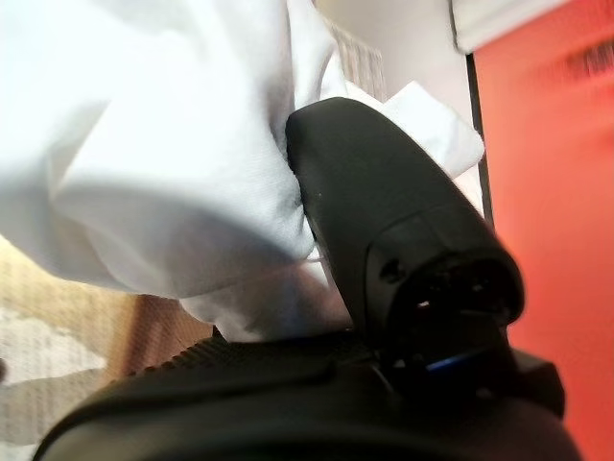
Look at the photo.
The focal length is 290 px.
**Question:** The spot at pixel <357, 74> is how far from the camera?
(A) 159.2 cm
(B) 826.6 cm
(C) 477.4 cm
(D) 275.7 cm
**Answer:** (A) 159.2 cm

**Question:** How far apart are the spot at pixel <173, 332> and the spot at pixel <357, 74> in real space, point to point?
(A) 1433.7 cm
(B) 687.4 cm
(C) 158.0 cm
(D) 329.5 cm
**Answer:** (C) 158.0 cm

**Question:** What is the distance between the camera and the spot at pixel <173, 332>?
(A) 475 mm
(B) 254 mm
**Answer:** (A) 475 mm

